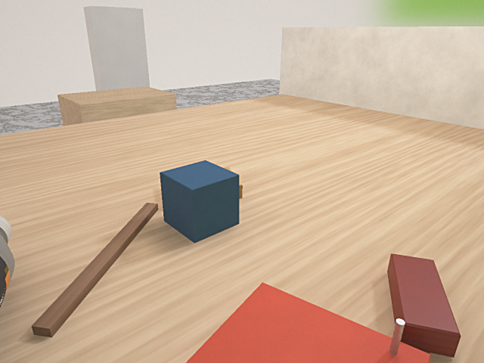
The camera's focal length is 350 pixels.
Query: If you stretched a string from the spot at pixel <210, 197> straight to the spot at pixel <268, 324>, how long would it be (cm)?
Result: 11.7
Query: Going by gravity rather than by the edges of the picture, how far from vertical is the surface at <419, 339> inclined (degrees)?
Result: 0
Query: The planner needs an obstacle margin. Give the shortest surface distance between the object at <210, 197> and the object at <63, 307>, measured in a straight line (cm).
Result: 1.4
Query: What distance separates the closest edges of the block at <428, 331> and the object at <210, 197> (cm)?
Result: 12.7
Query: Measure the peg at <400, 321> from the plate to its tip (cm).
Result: 2.0
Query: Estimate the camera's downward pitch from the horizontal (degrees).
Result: 23
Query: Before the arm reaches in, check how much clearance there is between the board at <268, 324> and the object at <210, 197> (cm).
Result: 7.8
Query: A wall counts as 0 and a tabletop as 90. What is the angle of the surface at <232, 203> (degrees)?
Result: 0
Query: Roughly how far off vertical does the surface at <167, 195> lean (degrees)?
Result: 0
